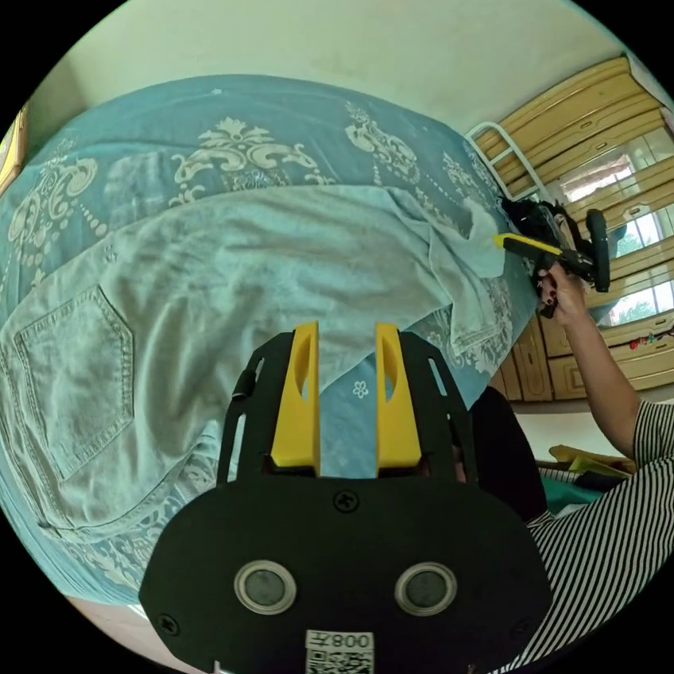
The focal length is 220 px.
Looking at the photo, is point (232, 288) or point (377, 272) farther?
point (377, 272)

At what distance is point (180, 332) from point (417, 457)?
243 millimetres

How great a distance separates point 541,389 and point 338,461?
1831 mm

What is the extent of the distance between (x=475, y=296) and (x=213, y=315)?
534 mm

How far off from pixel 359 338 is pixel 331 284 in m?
0.083

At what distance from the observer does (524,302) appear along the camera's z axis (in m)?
0.654

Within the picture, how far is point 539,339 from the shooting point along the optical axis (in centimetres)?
114.1

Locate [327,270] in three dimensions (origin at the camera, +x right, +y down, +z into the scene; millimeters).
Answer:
(-14, -90, 295)

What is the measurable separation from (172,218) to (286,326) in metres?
0.214

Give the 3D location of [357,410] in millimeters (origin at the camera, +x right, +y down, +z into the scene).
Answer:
(26, 95, 279)

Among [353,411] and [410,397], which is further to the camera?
[353,411]

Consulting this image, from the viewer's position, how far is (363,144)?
41.2cm

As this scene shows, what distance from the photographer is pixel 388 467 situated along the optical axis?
62mm

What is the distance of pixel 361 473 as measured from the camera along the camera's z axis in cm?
26.4

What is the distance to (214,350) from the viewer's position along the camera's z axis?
0.215 m

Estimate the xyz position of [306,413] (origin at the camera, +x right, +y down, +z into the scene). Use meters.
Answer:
(-0.011, 0.027, 0.076)

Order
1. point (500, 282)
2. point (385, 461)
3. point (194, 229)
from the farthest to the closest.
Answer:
point (500, 282) > point (194, 229) > point (385, 461)

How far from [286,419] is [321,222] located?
11.86 inches

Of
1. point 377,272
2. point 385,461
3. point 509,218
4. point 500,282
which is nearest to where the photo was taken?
point 385,461

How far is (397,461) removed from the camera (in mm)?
61

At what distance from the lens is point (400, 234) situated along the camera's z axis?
14.78 inches

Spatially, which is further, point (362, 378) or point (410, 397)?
point (362, 378)

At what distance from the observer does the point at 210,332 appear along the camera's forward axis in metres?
0.218
